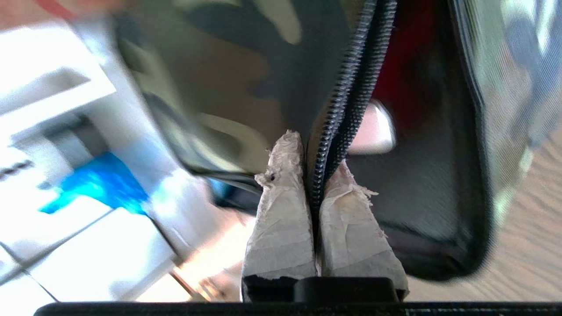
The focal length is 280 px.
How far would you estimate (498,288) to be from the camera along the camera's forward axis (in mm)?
338

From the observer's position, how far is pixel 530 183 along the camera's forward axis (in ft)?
0.833

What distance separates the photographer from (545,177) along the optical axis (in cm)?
24.4

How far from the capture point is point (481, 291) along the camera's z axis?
35.8 cm

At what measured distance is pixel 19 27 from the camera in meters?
0.455

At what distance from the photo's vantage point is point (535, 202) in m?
0.259

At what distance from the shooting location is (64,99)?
0.618m

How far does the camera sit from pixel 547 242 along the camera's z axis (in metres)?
0.271

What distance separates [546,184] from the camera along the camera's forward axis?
0.246 metres
